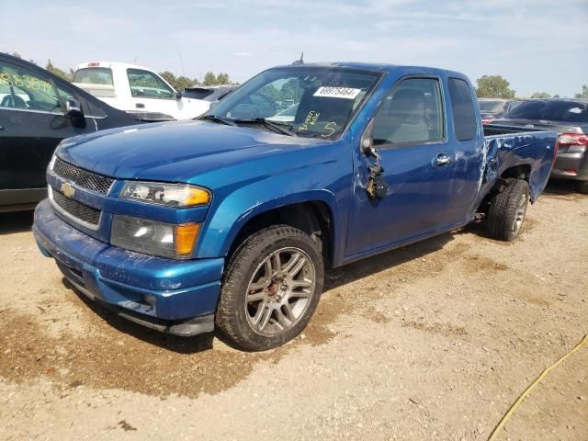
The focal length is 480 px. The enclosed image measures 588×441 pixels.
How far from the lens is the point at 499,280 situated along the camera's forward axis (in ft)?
14.2

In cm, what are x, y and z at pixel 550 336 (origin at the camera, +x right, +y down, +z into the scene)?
(181, 82, 336)

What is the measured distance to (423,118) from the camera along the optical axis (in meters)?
3.83

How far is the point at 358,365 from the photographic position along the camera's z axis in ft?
9.34

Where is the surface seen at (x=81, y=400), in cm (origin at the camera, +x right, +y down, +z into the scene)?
(-106, 89, 237)

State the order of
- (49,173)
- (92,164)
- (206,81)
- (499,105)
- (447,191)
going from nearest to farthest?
(92,164) → (49,173) → (447,191) → (499,105) → (206,81)

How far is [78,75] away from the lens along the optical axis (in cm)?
952

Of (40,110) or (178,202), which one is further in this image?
(40,110)

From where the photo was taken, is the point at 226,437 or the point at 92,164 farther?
the point at 92,164

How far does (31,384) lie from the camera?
96.3 inches

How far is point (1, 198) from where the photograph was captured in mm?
4266

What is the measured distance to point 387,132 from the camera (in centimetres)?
344

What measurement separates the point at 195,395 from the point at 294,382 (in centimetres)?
54

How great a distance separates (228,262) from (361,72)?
186 cm

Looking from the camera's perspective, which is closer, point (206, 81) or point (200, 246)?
point (200, 246)

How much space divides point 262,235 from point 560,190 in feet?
26.8

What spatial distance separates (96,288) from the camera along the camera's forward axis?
2.51 metres

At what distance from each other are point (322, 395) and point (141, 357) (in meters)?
1.05

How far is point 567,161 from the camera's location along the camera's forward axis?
26.2 ft

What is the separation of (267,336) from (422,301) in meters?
1.50

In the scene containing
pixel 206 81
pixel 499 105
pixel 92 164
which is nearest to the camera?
pixel 92 164

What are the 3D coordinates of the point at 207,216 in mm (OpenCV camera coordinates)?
(-437, -21, 2398)

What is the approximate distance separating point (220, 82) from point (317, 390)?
42939 millimetres
